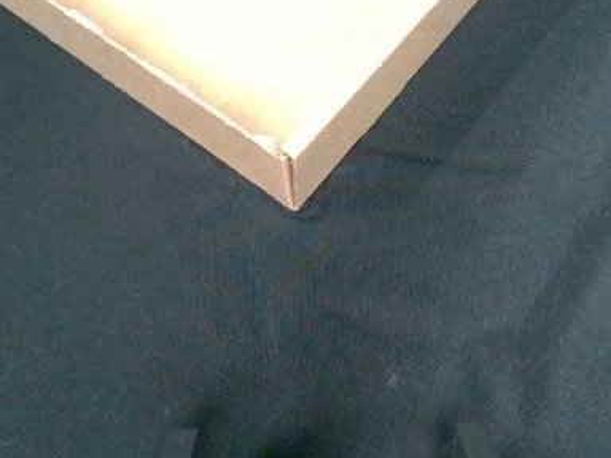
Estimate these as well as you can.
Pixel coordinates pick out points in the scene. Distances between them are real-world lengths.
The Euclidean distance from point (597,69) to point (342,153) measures 10.7 cm.
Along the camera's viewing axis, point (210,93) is 24.5 cm out.
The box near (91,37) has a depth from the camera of 21.7 cm.
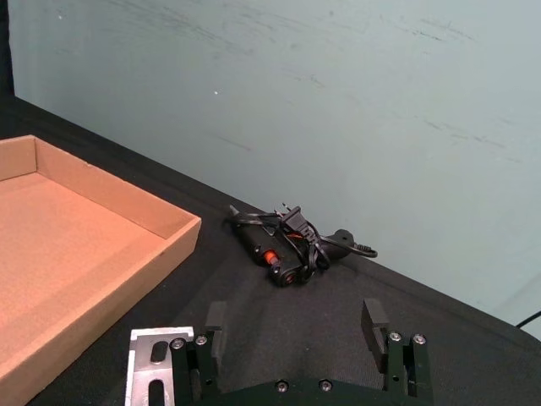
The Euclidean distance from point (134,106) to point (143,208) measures 54.7 cm.
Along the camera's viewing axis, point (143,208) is 32.0 cm out.
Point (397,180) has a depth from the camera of 66.0 cm.
